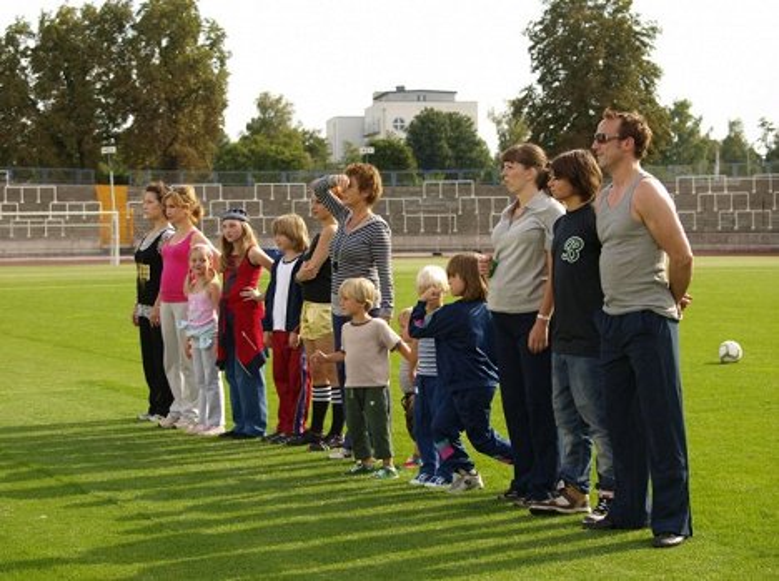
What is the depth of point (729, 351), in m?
16.97
